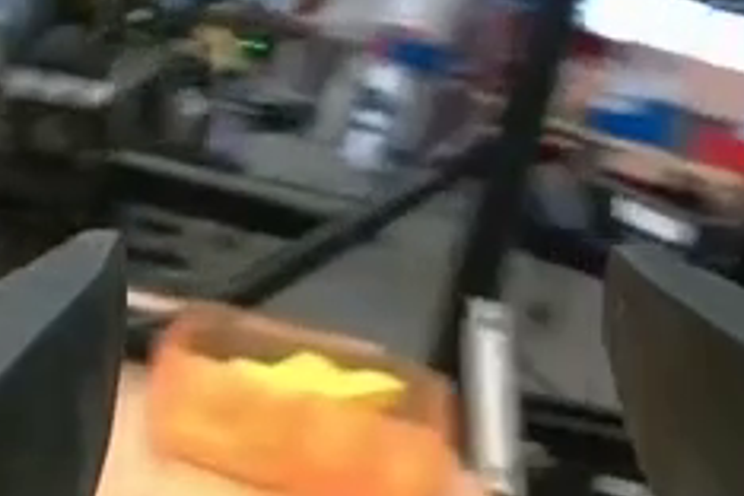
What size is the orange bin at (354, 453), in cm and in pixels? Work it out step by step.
True size ~ 19.4 cm
Edges: (153, 363), (452, 460)
Apparent size = sqrt((452 - 153)**2 + (460 - 363)**2) = 314 px
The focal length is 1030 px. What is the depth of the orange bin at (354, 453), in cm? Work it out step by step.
Distance from the camera = focal length * true size / apparent size = 1030 * 19.4 / 314 = 63.6 cm
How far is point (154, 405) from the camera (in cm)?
63.9
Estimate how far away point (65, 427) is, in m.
0.086
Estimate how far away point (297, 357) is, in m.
0.682
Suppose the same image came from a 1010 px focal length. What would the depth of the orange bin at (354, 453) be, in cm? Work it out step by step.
Distance from the camera = focal length * true size / apparent size = 1010 * 19.4 / 314 = 62.4 cm
